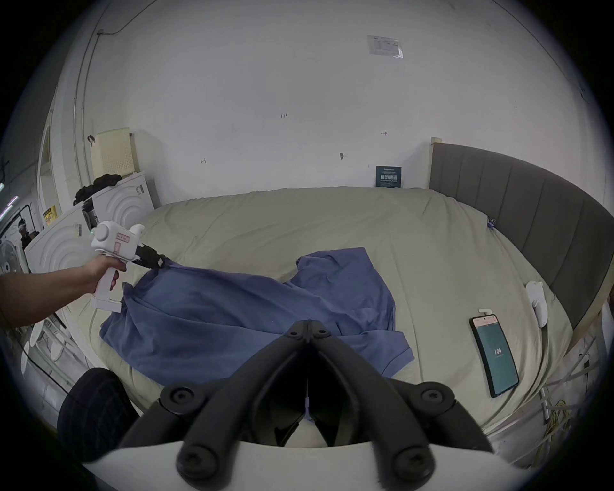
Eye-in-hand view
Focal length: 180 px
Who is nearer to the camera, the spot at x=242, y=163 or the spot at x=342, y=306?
the spot at x=342, y=306
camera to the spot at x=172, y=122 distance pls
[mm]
937mm
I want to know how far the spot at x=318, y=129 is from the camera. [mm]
964mm
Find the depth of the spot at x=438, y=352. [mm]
204mm
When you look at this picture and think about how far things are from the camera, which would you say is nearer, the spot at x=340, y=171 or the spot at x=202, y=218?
the spot at x=202, y=218
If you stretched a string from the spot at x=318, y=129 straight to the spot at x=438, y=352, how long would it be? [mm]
1172mm
